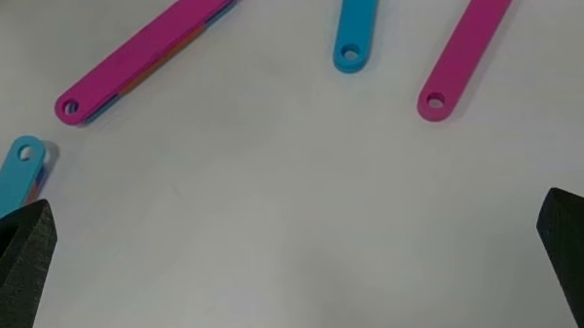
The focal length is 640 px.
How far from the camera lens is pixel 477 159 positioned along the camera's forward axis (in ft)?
1.046

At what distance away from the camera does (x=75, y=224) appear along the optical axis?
0.325m

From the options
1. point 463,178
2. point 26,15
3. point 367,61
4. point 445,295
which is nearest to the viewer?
point 445,295

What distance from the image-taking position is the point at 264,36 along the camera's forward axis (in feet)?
1.181

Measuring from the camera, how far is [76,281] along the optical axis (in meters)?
0.312

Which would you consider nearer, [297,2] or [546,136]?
[546,136]

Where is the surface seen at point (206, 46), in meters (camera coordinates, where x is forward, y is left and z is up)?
(0.361, 0.048, 0.065)

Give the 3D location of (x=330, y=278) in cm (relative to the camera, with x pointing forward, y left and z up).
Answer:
(30.1, -1.8, -5.5)

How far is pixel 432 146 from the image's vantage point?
324mm

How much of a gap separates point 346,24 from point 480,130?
8.9cm

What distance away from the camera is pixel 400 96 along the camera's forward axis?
0.337m

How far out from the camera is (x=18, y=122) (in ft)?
1.161

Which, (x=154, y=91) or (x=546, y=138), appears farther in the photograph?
(x=154, y=91)

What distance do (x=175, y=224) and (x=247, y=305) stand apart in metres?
0.057

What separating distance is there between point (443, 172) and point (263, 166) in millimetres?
89

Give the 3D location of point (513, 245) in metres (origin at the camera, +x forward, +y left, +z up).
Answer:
(0.299, -0.102, -0.039)

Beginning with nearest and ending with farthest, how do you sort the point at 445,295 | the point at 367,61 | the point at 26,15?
the point at 445,295 → the point at 367,61 → the point at 26,15

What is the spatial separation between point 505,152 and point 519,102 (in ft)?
0.092

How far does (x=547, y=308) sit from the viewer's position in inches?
11.27

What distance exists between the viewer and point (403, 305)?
29.2cm

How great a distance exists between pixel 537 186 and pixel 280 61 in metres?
0.146

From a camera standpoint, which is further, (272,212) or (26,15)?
(26,15)

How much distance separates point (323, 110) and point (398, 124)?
0.039 m
